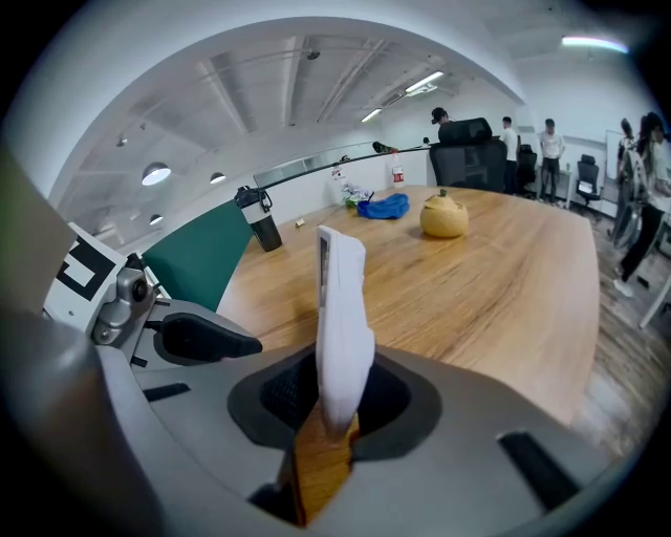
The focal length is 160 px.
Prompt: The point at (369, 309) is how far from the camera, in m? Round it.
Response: 0.19 m.

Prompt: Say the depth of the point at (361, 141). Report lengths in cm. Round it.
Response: 473 cm.

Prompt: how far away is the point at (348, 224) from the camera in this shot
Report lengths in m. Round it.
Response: 0.49 m.

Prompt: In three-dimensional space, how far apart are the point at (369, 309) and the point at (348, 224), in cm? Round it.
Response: 35 cm.

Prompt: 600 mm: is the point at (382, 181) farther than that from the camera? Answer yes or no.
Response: Yes.

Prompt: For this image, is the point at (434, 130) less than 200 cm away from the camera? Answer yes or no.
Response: No.

